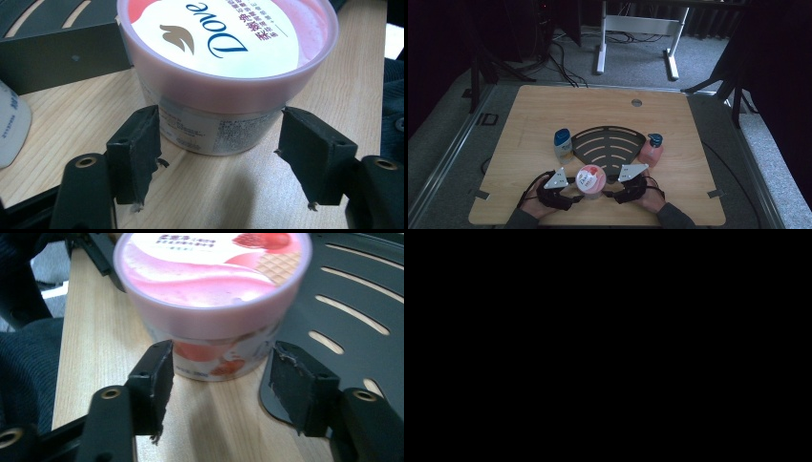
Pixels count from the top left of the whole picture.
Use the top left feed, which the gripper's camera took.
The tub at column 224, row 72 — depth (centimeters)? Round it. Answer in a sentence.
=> From the lens, the tub at column 224, row 72 is about 7 cm away.
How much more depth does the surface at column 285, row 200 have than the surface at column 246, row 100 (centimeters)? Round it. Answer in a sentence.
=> Compared with the surface at column 246, row 100, the surface at column 285, row 200 is farther from the lens by 4 cm.
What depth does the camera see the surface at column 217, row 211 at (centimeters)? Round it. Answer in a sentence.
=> The camera is separated from the surface at column 217, row 211 by 11 cm.
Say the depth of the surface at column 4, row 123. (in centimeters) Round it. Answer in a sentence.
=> The camera is separated from the surface at column 4, row 123 by 11 cm.
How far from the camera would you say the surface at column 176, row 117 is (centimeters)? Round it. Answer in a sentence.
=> Along the camera's viewing axis, the surface at column 176, row 117 is 9 cm out.
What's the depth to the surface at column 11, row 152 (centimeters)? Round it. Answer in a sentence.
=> Measured from the camera, the surface at column 11, row 152 is 11 cm away.
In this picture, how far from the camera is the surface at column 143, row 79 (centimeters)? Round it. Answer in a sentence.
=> In camera coordinates, the surface at column 143, row 79 has a depth of 10 cm.
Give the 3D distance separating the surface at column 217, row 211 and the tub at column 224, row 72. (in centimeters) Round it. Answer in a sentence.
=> The straight-line distance between the surface at column 217, row 211 and the tub at column 224, row 72 is 8 cm.
